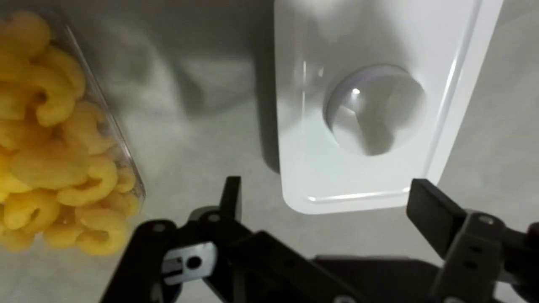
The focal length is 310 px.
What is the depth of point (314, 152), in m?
0.189
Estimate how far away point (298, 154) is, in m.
0.189
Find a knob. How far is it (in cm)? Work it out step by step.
Location: (377, 113)
Endpoints: (340, 144), (406, 71)
Apparent size = √((406 − 340)² + (144 − 71)²) = 98 px
Physical size ≈ 5.0 cm
Depth = focal length × physical size ÷ apparent size = 310 × 5.0 ÷ 98 = 15.8 cm
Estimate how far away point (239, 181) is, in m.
0.147
